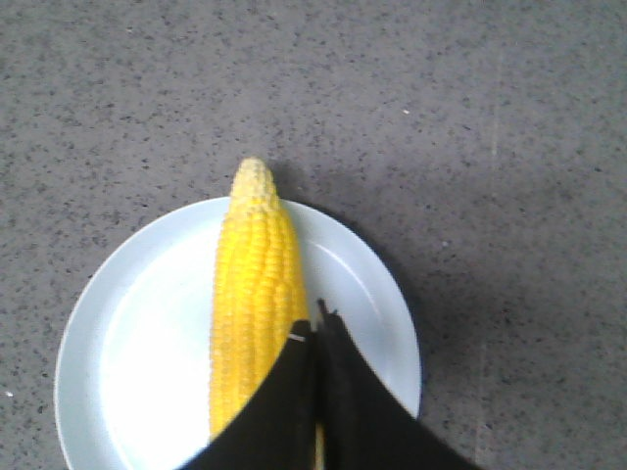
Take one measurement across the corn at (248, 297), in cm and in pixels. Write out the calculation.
Real span ≈ 4.4 cm
Opposite edges: (214, 295), (305, 301)
Span in pixels = √((305 − 214)² + (301 − 295)²) = 91 px
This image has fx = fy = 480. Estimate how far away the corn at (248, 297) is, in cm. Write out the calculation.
Distance from the camera = focal length × real span ÷ span in pixels = 480 × 4.4 ÷ 91 = 23.2 cm
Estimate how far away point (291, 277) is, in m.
0.23
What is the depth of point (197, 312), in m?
0.27
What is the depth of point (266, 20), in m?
0.31
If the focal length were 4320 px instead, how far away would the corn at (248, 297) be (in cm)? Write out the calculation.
Distance from the camera = focal length × real span ÷ span in pixels = 4320 × 4.4 ÷ 91 = 208.9 cm
